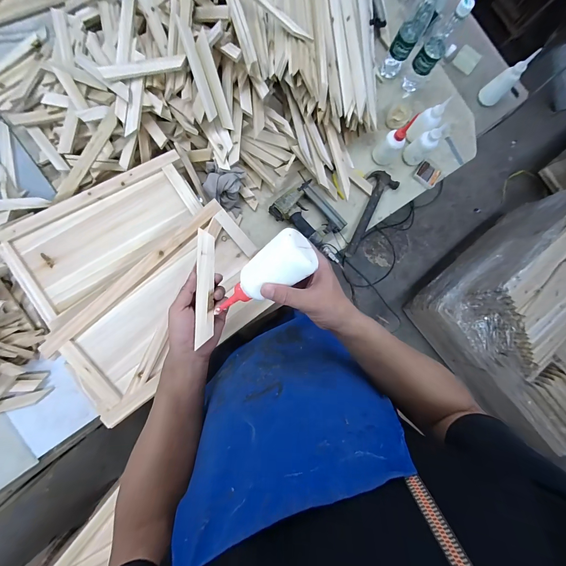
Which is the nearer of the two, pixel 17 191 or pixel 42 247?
pixel 42 247

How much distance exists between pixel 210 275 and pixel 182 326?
0.298 feet

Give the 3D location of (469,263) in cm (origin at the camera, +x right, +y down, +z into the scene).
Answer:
(93.0, -9.6, 126.1)

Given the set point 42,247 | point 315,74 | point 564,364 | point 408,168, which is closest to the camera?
point 42,247

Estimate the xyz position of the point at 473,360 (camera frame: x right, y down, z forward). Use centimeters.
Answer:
(87.8, 36.0, 116.8)

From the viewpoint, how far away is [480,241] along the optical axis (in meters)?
1.40

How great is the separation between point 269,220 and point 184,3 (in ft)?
1.64

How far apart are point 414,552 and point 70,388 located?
0.81 metres

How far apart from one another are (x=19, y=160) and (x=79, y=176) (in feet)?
0.64

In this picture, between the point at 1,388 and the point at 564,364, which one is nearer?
the point at 1,388

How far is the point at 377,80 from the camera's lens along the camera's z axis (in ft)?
2.50

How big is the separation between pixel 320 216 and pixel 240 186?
0.24m

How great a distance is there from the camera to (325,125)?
697mm

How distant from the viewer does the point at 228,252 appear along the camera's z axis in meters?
0.56

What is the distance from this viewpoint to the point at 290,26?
24.48 inches

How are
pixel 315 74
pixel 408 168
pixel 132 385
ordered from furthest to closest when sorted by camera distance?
pixel 408 168, pixel 315 74, pixel 132 385

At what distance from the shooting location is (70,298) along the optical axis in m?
0.59

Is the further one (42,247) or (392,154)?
(392,154)

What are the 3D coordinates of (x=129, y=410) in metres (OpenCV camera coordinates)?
(-0.302, 0.250, 0.498)

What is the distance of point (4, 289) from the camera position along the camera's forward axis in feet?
2.00

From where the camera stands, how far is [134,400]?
500 millimetres

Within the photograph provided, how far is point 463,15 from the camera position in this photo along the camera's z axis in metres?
0.61

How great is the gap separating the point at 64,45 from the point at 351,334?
93.6 cm
